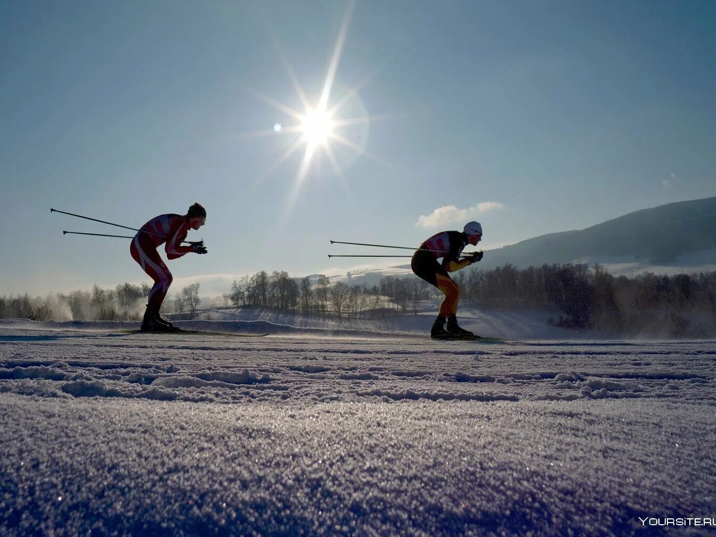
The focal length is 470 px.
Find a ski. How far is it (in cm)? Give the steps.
Location: (195, 333)
Endpoints: (120, 331), (267, 334)
Size in pixels = √((267 − 120)² + (334 − 331)²) = 147 px
Physical size ≈ 153.7 cm
Distance from the camera = focal length × physical size ÷ size in pixels = 470 × 153.7 ÷ 147 = 491.4 cm
